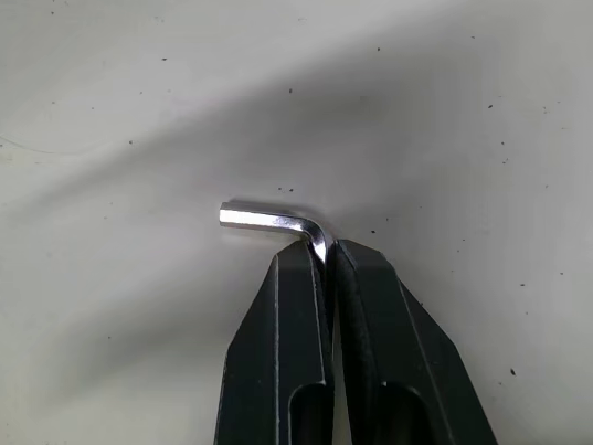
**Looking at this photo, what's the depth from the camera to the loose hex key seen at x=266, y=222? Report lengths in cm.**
It's 10.3 cm away.

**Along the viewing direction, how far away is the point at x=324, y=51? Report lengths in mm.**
Close to 117 mm.

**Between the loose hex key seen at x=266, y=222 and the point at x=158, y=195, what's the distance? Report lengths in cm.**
It comes to 2.8 cm.

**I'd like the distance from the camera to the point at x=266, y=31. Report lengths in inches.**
Depth: 4.7 in.

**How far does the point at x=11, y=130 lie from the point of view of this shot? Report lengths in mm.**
Close to 111 mm.

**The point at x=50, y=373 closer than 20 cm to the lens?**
Yes

